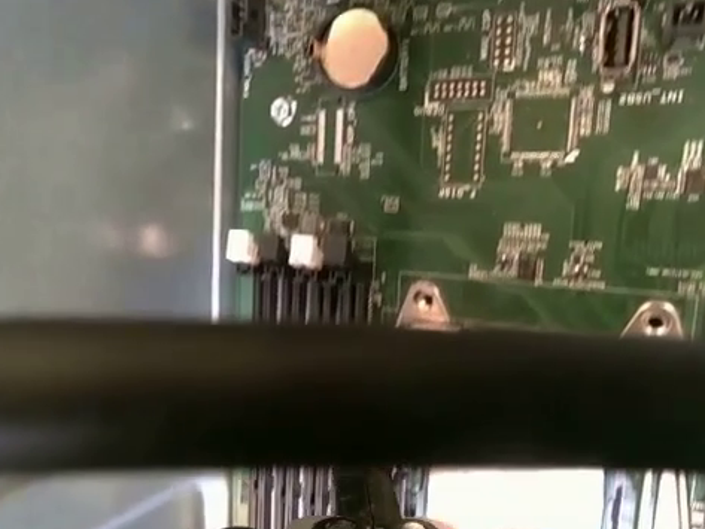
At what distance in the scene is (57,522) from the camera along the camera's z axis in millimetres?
131

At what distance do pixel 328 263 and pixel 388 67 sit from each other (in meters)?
0.054

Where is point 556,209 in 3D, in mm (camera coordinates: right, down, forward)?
(50, -13, 148)

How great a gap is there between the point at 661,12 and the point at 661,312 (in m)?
0.067

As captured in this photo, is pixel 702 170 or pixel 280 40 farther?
pixel 280 40

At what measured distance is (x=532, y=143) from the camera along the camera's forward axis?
15.0 centimetres

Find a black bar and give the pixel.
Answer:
(318, 391)

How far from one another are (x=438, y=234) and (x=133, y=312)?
8.4 centimetres

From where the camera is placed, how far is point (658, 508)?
0.141 meters

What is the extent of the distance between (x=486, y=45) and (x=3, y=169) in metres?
0.116

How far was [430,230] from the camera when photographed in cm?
16.1

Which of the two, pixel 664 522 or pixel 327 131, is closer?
pixel 664 522

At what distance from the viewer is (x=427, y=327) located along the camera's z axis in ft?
0.530

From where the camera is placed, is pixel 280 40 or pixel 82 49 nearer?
pixel 82 49

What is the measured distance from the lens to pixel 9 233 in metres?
0.119

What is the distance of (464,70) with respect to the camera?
156mm

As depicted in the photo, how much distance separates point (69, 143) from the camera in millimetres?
132

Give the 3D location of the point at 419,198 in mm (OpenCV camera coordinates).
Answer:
(18, -17, 162)
